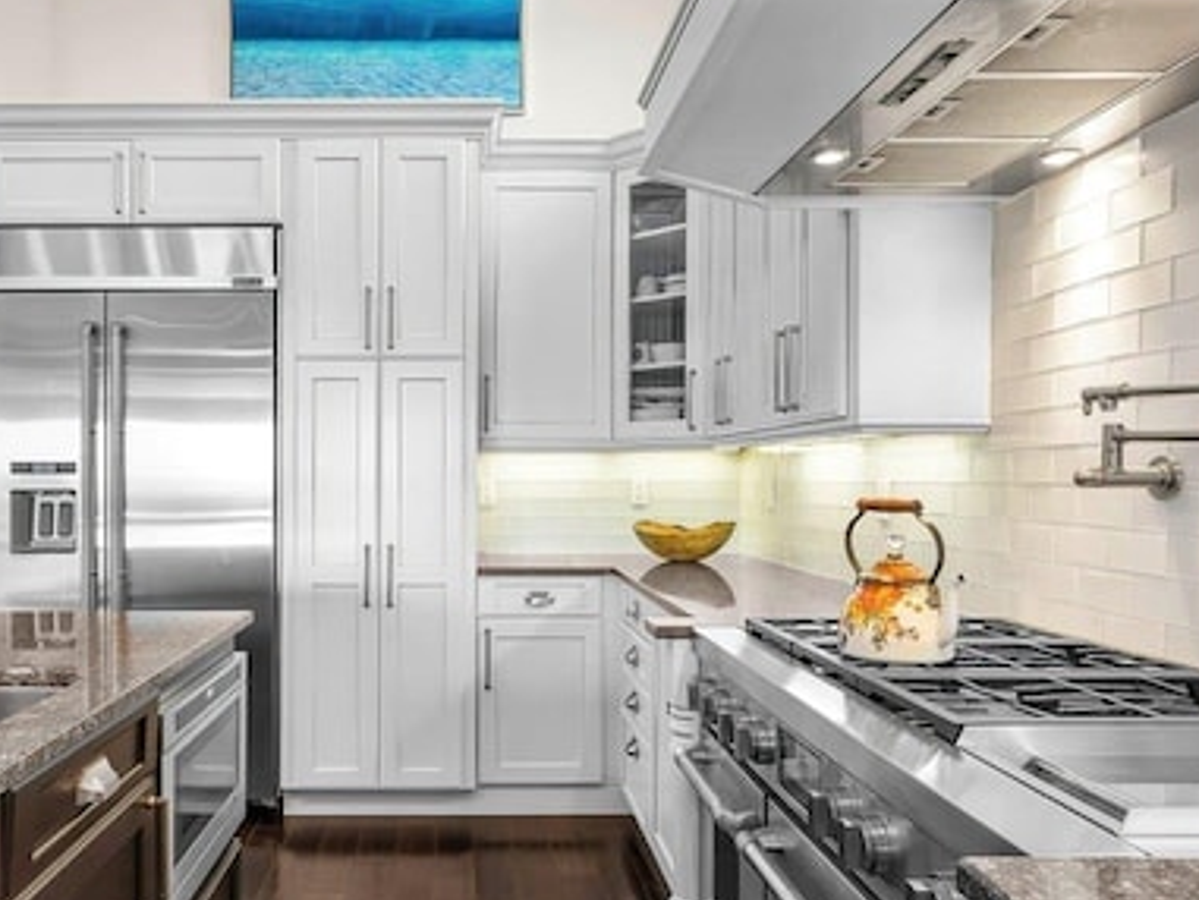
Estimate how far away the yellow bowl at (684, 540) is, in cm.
398.1
